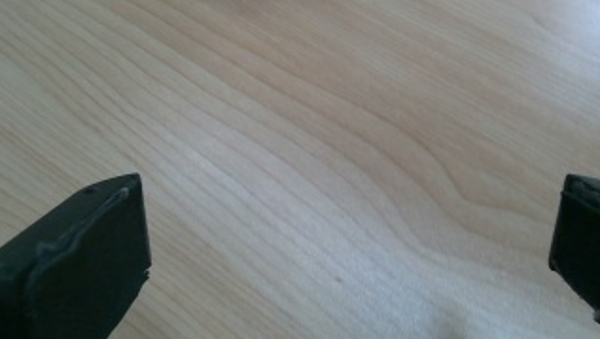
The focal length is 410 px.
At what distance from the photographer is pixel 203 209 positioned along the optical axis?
0.520 feet

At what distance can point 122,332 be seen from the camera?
0.455 feet

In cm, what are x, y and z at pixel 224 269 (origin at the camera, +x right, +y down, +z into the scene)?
(-2.7, 3.5, 14.6)

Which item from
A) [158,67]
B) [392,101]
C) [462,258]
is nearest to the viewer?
[462,258]

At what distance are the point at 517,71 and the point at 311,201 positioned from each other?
11.2 cm

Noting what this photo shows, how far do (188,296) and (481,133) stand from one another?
0.424 feet

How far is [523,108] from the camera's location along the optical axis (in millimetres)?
171

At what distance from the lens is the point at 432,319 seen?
133 mm

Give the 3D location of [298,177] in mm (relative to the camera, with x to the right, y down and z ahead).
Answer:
(-1, 3, 162)

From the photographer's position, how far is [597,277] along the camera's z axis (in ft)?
0.252

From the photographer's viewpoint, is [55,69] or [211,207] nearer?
[211,207]

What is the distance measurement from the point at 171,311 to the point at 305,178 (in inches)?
2.64

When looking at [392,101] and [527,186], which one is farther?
[392,101]

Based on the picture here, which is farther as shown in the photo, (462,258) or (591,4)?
(591,4)

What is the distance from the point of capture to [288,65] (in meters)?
0.193

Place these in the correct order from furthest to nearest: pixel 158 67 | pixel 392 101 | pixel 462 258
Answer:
pixel 158 67 > pixel 392 101 > pixel 462 258

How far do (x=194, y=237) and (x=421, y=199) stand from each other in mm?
86

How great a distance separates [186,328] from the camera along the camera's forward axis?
0.451 feet

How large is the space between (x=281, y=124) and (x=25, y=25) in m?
0.158

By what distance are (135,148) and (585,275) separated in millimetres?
161

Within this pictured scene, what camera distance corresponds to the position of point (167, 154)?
0.172m

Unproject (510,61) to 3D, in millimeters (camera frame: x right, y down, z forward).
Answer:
(97, -50, 185)

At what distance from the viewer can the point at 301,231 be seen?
0.495ft
